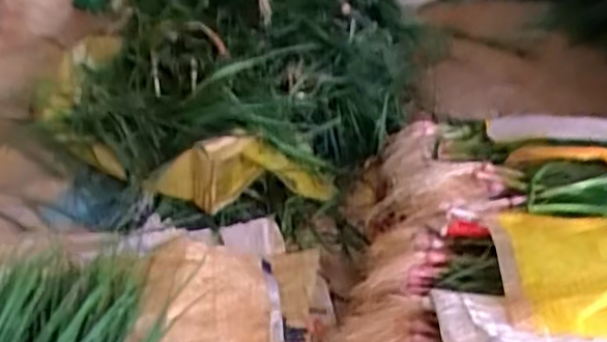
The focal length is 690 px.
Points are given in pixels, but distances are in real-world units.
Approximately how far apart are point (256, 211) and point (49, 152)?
0.55 meters

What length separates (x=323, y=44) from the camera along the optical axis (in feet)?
5.28

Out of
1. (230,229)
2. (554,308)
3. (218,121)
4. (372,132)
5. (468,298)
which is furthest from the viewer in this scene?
(372,132)

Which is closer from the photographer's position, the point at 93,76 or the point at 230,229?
the point at 230,229

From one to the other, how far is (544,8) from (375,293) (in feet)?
4.71

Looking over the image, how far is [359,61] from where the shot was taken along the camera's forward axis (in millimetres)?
1515

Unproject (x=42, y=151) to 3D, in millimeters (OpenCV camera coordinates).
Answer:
(-594, -44, 1587)

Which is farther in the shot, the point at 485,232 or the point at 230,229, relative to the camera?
the point at 230,229

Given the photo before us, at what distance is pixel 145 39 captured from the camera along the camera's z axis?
1.58m

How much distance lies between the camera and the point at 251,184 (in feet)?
4.39

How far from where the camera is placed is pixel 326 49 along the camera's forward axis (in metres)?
1.61

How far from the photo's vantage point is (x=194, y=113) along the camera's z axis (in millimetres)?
1422

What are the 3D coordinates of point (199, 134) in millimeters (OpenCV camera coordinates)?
(-211, -75, 1408)

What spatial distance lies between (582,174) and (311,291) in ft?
1.44

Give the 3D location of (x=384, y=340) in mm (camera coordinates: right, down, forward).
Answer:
(97, 202, 824)

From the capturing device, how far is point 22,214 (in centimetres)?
129.4

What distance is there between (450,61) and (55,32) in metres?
1.21

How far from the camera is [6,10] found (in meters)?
2.03

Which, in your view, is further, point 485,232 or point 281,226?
point 281,226

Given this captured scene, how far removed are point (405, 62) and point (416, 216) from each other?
0.74 meters

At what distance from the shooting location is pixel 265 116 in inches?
56.61

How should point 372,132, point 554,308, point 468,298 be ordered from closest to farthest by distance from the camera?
1. point 554,308
2. point 468,298
3. point 372,132

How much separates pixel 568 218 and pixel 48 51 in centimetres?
163.7
